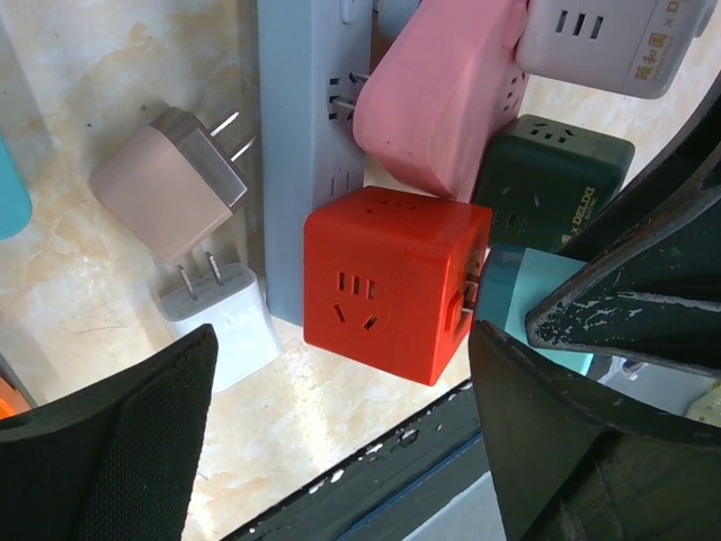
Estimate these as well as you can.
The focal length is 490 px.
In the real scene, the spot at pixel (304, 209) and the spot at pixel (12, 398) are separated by 0.13 metres, point to point.
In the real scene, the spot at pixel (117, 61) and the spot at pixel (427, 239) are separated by 0.13 metres, point to point.
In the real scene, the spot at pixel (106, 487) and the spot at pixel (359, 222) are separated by 0.12 metres, point to point.
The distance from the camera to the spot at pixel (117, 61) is 0.17 metres.
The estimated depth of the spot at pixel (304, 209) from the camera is 0.19 metres.
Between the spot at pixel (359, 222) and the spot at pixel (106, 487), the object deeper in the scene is the spot at pixel (359, 222).
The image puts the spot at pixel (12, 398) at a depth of 0.17 metres.
